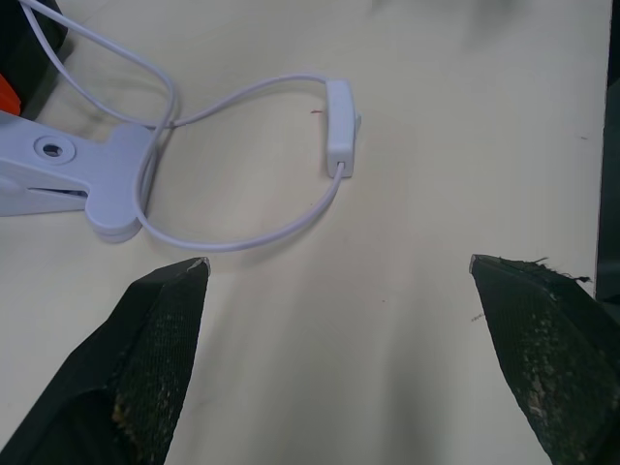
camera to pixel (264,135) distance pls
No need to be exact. 24 cm
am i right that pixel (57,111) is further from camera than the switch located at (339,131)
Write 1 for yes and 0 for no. 1
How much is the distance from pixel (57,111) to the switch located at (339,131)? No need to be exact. 20 cm
